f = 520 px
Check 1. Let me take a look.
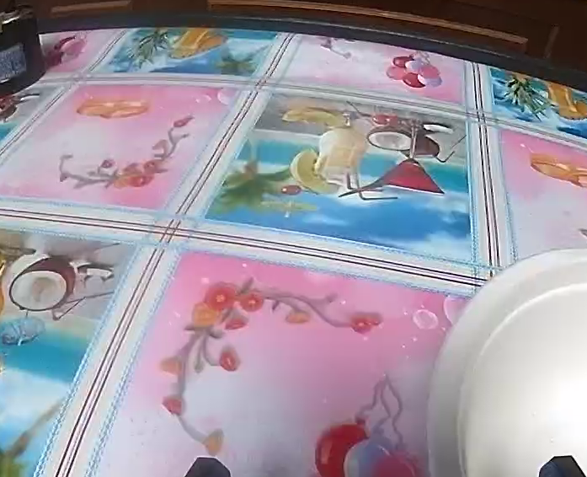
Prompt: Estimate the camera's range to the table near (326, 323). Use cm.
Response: 19.6 cm

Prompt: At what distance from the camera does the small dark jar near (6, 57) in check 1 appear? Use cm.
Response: 33.9 cm

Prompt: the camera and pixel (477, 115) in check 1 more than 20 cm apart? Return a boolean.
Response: true

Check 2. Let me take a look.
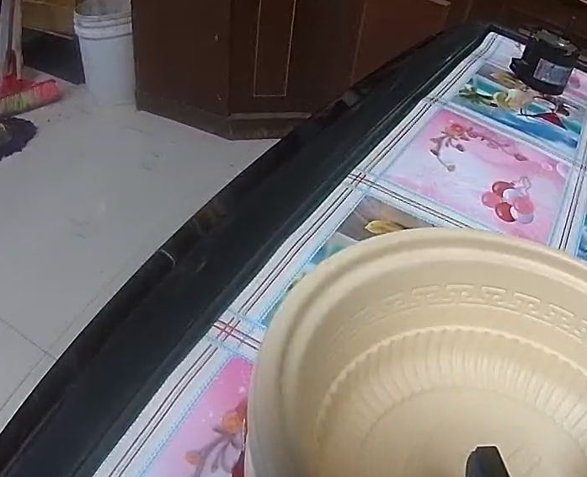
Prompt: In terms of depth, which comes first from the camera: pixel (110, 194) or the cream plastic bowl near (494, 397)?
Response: the cream plastic bowl near (494, 397)

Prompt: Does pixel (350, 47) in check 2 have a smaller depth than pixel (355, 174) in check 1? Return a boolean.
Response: false

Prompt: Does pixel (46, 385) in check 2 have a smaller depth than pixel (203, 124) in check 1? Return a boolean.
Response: true

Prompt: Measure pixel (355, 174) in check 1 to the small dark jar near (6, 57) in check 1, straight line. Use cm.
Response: 28.7 cm

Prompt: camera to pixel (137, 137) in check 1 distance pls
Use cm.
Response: 29.7 cm

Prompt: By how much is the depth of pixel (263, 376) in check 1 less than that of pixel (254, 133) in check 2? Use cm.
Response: 151.6 cm

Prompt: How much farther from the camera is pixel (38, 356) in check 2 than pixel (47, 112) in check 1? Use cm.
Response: 74.8 cm

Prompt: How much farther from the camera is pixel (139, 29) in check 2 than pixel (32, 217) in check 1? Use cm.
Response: 133.7 cm

